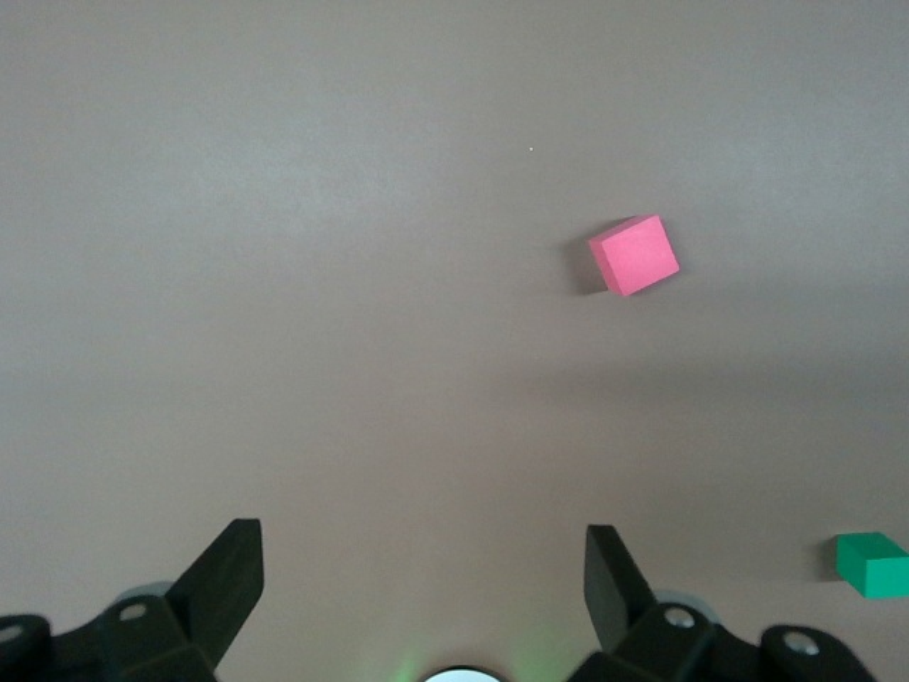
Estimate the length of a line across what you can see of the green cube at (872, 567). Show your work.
Actual span ≈ 7.0 cm
Opposite edges: (872, 533), (872, 597)
Span in the image = 597 - 533 = 64 px
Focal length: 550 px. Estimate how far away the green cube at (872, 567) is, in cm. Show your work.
Depth = focal length · actual span / span in the image = 550 · 7.0 / 64 = 60.2 cm
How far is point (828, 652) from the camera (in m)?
0.093
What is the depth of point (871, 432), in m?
0.621
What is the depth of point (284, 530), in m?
0.669
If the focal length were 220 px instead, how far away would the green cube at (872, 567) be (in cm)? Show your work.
Depth = focal length · actual span / span in the image = 220 · 7.0 / 64 = 24.1 cm
